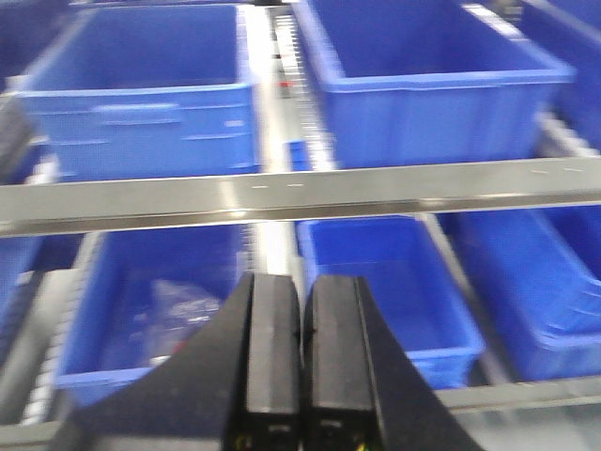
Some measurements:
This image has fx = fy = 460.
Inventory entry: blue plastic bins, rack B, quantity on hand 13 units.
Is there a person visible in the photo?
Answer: No, nobody is visible.
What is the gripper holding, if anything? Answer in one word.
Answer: Nothing
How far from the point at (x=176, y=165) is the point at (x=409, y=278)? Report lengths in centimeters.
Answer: 69.3 centimetres
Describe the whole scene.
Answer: Several blue plastic bins sit on a metal rack with pale rails running between and in front of them. One bin at the lower left has something in clear plastic inside, while some others look empty. The dark fingers of a gripper reach in from the bottom of the view.
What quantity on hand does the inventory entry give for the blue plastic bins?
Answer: The entry gives a quantity on hand of 13 units.
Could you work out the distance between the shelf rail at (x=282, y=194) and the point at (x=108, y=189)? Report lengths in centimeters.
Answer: 25.6 centimetres
